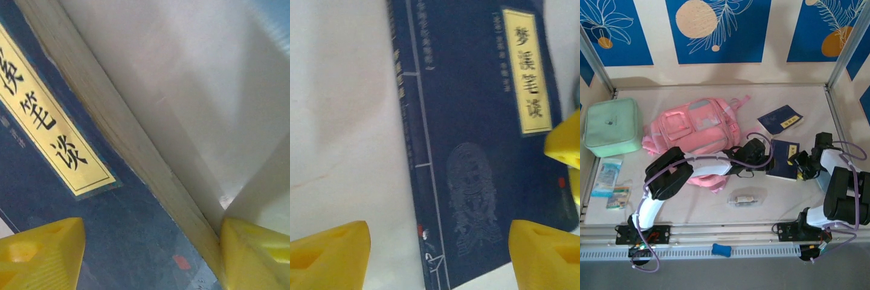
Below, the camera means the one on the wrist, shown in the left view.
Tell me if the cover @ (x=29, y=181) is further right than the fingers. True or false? False
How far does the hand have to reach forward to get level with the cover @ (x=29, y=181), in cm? Around 2.7 centimetres forward.
